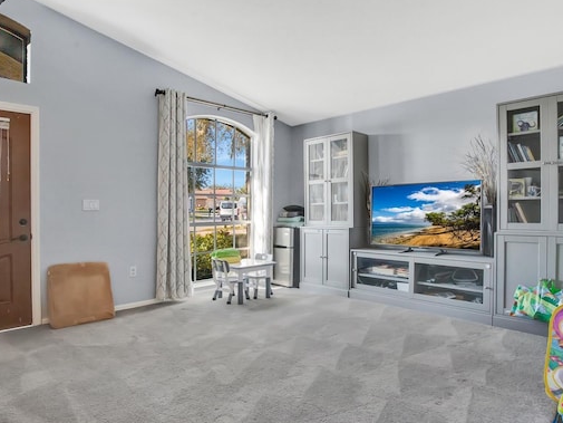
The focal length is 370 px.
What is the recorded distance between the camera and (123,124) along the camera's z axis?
13.6ft

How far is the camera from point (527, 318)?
11.0 ft

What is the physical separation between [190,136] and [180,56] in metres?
1.01

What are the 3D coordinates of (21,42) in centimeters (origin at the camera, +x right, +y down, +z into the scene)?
(-255, -166, 361)

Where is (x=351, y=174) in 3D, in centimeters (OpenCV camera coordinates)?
(90, -47, 478)

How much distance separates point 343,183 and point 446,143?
4.29 ft

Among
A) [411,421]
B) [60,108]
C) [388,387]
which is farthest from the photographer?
[60,108]

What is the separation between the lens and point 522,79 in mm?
3768

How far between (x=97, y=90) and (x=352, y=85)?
9.38 feet

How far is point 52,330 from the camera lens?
3.44 metres

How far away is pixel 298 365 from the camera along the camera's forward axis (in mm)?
2632

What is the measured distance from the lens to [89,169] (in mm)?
3916

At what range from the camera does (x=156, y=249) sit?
14.5 ft

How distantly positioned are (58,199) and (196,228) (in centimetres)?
171

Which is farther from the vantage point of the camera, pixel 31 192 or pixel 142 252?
pixel 142 252

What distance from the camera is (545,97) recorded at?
329cm

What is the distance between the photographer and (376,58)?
3.76 metres

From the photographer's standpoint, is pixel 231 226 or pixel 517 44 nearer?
pixel 517 44

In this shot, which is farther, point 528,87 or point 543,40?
point 528,87

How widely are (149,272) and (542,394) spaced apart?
12.4 ft

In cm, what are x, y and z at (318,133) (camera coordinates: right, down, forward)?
(56, -119, 569)

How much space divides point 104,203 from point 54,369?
74.9 inches

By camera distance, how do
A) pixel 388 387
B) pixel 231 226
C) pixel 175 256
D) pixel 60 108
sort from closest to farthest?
pixel 388 387
pixel 60 108
pixel 175 256
pixel 231 226
